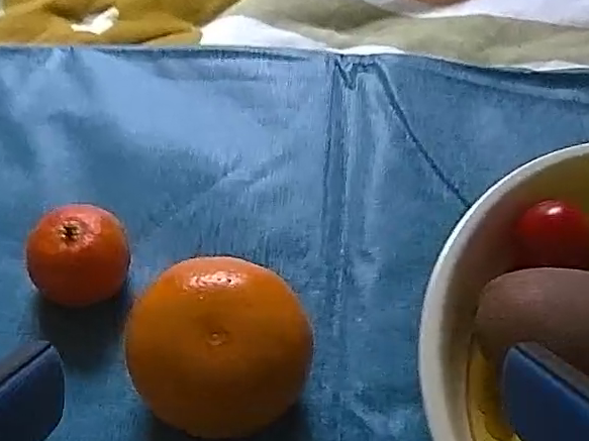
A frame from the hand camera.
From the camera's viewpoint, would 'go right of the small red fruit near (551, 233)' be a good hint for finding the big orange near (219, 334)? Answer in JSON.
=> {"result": "no"}
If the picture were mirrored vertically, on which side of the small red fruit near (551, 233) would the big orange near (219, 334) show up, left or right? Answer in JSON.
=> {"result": "left"}
